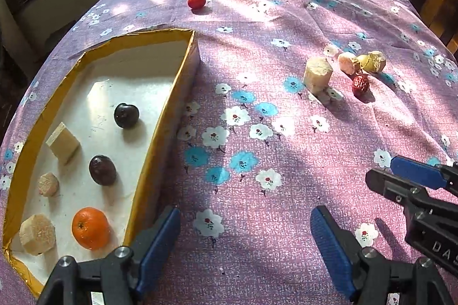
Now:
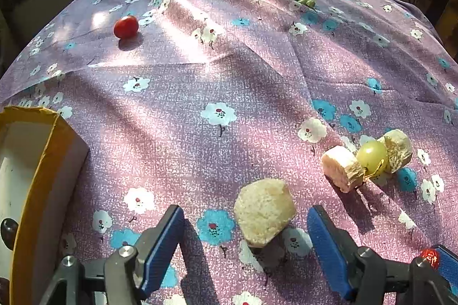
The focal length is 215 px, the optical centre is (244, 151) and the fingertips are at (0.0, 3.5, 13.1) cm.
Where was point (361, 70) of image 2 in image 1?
[353, 28]
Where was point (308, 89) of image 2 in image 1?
[324, 35]
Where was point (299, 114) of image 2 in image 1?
[322, 43]
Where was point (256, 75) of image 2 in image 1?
[296, 26]
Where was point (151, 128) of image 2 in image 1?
[247, 46]
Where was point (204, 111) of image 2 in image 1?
[272, 41]
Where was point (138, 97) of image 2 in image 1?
[230, 34]
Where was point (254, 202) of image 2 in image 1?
[314, 63]
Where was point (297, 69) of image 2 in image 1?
[316, 26]
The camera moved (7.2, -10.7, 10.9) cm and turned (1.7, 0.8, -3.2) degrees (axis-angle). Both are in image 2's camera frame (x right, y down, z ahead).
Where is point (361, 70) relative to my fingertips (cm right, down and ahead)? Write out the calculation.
In image 1: (353, 28)
Lens distortion: too large to triangulate
Depth ~ 18.7 cm
Right of the camera ~ 12.1 cm
Down from the camera ~ -8.5 cm
From the fingertips = (right, down, depth) - fingertips = (12.1, -8.5, 18.7) - (0.0, 3.5, 13.1) = (12.1, -12.0, 5.6) cm
Is that point where the fingertips would close? no
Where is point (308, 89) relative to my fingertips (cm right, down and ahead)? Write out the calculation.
In image 1: (324, 35)
Lens distortion: too large to triangulate
Depth ~ 17.3 cm
Right of the camera ~ 5.5 cm
Down from the camera ~ -5.4 cm
From the fingertips = (right, down, depth) - fingertips = (5.5, -5.4, 17.3) - (0.0, 3.5, 13.1) = (5.5, -8.9, 4.2) cm
Is that point where the fingertips would close? no
